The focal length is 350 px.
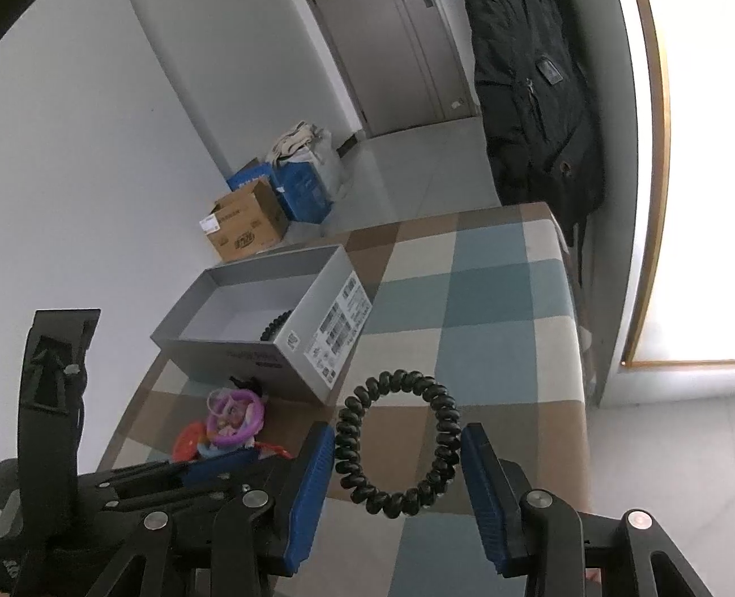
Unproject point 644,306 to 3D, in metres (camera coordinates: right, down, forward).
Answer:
(0.356, -0.002, 0.349)

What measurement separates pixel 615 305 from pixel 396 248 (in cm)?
32.8

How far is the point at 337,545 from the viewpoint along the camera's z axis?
0.488 ft

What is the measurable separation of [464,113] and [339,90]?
92.4 centimetres

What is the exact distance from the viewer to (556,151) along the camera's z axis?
381mm

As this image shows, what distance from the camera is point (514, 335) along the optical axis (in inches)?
8.19

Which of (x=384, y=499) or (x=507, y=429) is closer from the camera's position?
(x=384, y=499)

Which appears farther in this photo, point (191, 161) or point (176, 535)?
point (191, 161)

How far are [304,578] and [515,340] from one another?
18.8 cm

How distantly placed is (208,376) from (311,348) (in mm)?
131

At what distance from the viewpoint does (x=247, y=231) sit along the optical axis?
122.2cm

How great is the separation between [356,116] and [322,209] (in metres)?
1.32

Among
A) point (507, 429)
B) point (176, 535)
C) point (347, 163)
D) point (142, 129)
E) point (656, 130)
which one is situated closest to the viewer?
point (176, 535)

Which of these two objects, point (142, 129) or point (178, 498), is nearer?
point (178, 498)

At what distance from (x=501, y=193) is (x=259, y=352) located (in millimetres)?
470

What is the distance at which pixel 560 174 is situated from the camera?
1.235 ft

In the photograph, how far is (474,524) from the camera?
0.13 meters

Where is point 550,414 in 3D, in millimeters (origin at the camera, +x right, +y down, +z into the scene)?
(96, 59, 158)

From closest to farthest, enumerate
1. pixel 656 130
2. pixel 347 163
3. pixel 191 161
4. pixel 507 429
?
pixel 507 429 < pixel 656 130 < pixel 191 161 < pixel 347 163

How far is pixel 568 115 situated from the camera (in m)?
0.35

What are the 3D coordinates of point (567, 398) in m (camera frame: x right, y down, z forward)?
(0.107, 0.052, 0.160)

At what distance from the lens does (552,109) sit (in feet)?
1.14

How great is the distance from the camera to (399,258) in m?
0.33
